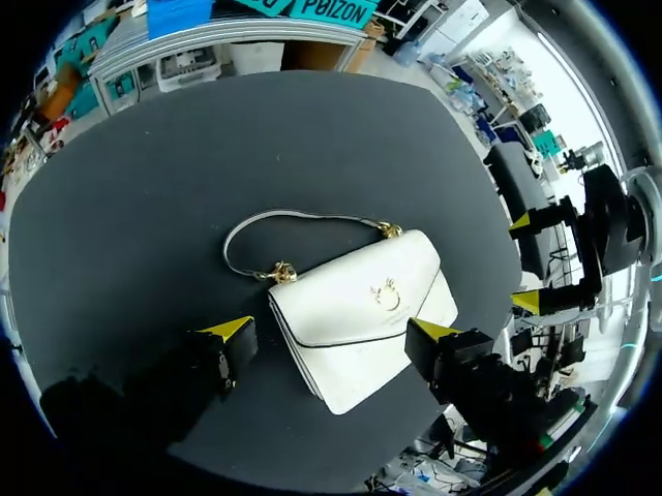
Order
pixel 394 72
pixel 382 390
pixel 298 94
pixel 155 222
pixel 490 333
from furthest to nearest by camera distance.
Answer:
pixel 394 72
pixel 490 333
pixel 298 94
pixel 382 390
pixel 155 222

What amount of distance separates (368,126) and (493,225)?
0.410 metres

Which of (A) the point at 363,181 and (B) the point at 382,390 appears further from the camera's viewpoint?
(A) the point at 363,181

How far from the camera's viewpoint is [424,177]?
1.199 ft

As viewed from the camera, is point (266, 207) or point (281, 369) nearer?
point (281, 369)

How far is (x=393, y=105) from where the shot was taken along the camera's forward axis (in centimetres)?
40.0

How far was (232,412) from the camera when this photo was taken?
0.165m

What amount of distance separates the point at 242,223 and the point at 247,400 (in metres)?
0.192

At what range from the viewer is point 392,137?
36.0 centimetres

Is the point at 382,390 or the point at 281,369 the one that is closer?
the point at 281,369

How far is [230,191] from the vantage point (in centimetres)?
22.4

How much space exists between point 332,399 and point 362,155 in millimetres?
320

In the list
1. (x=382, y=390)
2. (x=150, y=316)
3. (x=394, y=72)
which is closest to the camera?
(x=150, y=316)

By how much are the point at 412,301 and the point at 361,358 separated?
3.16 inches

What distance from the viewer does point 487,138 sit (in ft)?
8.288

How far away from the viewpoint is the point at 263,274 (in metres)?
0.215

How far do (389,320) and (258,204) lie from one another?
186 millimetres

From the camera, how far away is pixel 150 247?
0.570 feet

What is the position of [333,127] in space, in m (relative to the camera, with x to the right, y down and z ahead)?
(0.005, -0.186, 0.308)

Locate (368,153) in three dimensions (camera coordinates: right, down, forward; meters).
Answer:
(0.061, -0.147, 0.322)

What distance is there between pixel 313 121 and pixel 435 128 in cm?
35.0

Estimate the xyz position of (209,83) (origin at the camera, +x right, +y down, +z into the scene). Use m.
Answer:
(-0.199, -0.268, 0.242)

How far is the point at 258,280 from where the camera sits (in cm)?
21.5
